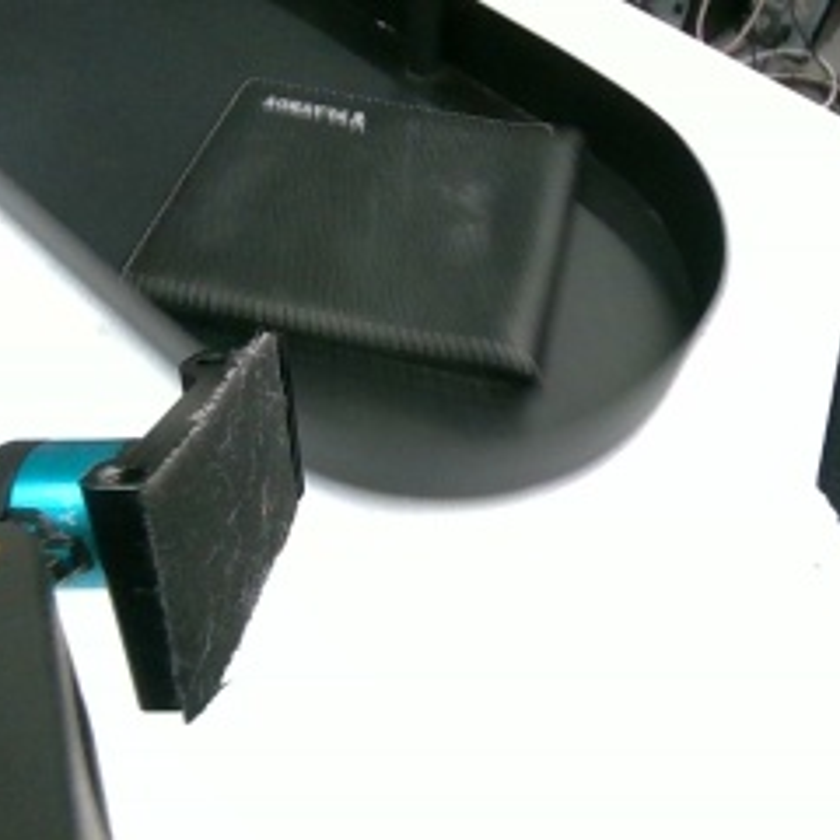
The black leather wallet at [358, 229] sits 21.2 cm from the camera.
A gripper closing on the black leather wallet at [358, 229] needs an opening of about 11.0 cm.
